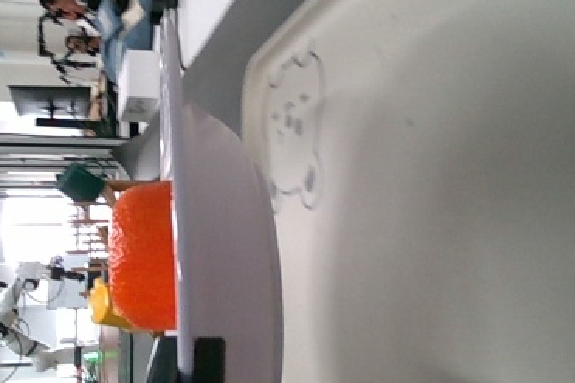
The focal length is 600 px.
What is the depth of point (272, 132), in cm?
42.3
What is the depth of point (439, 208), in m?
0.224
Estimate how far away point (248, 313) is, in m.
0.170
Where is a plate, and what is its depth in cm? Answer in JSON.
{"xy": [237, 245], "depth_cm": 17.5}
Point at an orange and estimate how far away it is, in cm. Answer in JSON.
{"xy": [143, 255], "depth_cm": 22.7}
